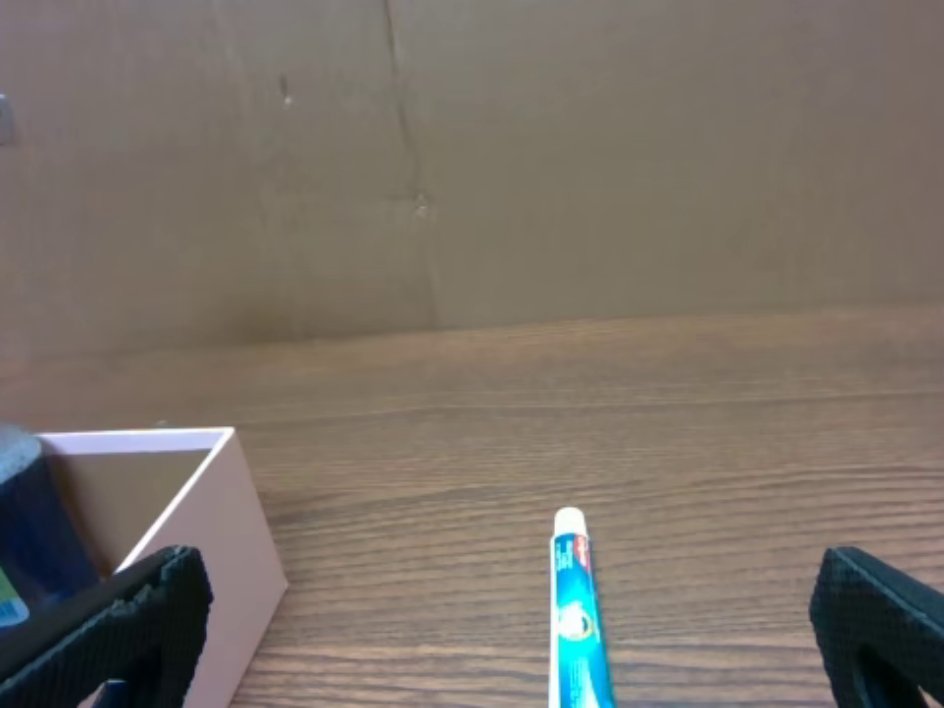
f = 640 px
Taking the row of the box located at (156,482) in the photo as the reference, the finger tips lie below it.
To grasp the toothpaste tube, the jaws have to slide right.
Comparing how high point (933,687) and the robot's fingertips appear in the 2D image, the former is lower.
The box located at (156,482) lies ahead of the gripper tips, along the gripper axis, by 0.193m.
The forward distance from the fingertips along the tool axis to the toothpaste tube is 0.122m.
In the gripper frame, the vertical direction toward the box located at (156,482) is down.
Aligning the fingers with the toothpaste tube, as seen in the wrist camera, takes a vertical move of 0.162m down.
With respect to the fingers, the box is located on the left.
